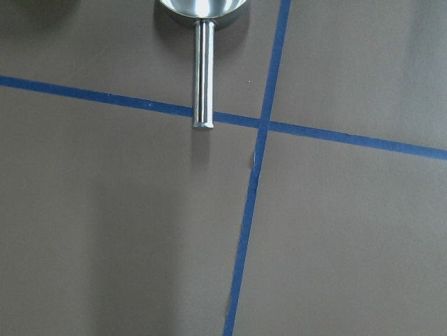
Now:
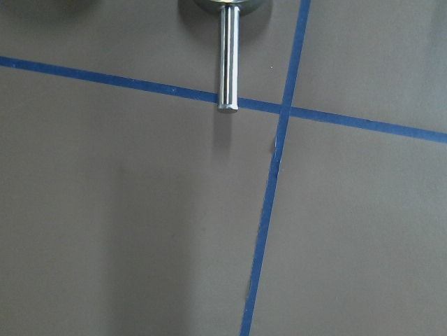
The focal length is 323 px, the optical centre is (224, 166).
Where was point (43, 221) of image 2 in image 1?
[18, 240]
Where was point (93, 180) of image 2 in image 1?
[69, 198]
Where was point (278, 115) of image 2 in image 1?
[256, 130]
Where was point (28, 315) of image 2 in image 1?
[4, 335]
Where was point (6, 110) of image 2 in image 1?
out of view
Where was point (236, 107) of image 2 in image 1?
[211, 125]
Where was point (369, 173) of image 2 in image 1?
[348, 187]
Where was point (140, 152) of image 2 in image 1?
[117, 169]
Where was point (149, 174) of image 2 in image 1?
[126, 191]
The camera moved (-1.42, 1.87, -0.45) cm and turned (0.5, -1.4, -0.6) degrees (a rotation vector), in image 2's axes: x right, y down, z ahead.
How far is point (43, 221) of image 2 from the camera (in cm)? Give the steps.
In image 1: (18, 240)
Lens distortion: small
Without the rotation = (18, 240) rotated by (-0.5, 1.4, 0.6) degrees = (28, 240)
Parallax in y = 240 − 221 = 19 px
Pixels from centre = 240 − 166 = 74 px
Depth = (focal length × move down − pixels from centre × move ahead) ÷ parallax = (323 × 1.87 − 74 × (-0.45)) ÷ 19 = (604.01 − (-33.3)) ÷ 19 = 637.31 ÷ 19 = 33.5 cm
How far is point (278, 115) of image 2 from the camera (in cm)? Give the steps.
In image 1: (256, 130)
Lens distortion: small
Without the rotation = (256, 130) rotated by (-0.5, 1.4, 0.6) degrees = (264, 133)
Parallax in y = 133 − 115 = 18 px
Pixels from centre = 133 − 166 = -33 px
Depth = (focal length × move down − pixels from centre × move ahead) ÷ parallax = (323 × 1.87 − (-33) × (-0.45)) ÷ 18 = (604.01 − 14.85) ÷ 18 = 589.16 ÷ 18 = 32.7 cm
